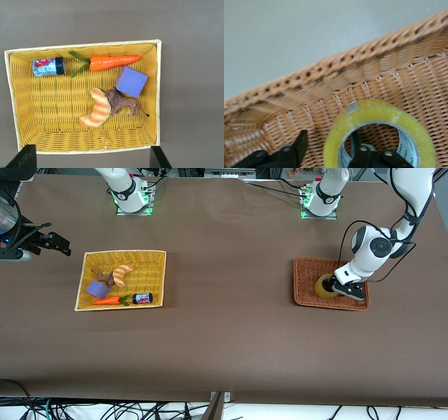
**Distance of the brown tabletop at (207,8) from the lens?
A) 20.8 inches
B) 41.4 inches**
A

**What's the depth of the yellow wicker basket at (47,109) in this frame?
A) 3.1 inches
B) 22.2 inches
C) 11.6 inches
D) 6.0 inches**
B

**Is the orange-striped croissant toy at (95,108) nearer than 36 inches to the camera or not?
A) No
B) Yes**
B

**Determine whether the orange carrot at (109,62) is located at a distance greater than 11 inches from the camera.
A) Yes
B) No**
A

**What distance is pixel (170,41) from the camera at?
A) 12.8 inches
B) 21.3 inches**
B

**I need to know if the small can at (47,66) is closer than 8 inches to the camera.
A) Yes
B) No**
B

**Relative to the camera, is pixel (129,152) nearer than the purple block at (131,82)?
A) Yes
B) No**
B

